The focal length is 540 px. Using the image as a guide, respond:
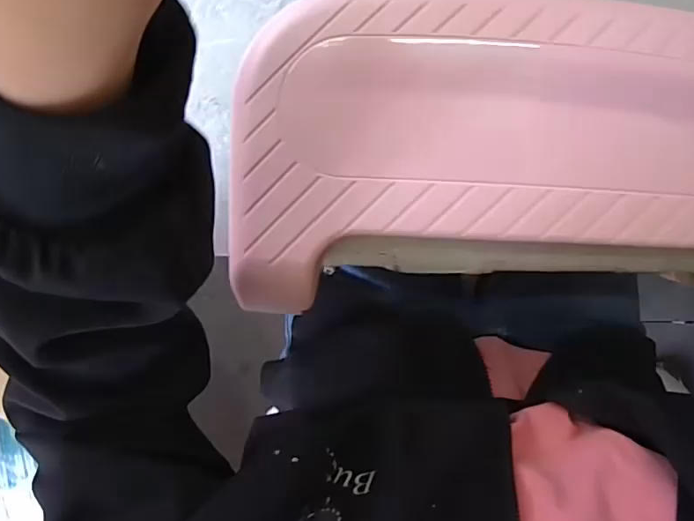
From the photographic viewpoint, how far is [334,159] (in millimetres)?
275

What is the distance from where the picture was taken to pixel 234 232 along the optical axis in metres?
0.297

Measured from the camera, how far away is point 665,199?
9.81 inches

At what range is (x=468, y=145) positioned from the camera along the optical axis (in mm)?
262

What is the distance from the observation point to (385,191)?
274 mm

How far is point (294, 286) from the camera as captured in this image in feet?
0.972

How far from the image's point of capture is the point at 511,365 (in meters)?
0.415

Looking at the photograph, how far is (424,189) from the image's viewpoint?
271mm

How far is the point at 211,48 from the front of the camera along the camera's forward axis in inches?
12.99
